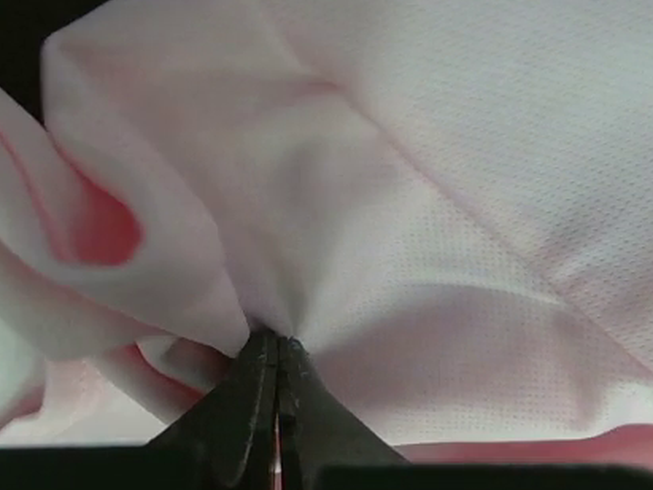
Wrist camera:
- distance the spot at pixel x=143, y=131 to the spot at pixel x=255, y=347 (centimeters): 5.1
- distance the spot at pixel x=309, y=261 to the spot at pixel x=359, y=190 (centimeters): 1.8
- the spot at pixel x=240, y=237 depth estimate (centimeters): 12.1
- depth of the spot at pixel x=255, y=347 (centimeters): 13.1
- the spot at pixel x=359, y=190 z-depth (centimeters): 11.9
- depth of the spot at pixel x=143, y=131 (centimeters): 10.9
